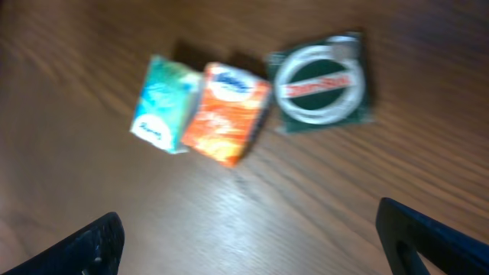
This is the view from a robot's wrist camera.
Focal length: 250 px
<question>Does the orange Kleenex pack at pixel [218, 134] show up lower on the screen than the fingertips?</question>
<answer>No</answer>
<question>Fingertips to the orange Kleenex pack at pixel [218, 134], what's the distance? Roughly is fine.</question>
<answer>Approximately 11 cm</answer>
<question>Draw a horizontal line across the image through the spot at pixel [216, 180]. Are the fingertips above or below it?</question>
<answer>Below</answer>
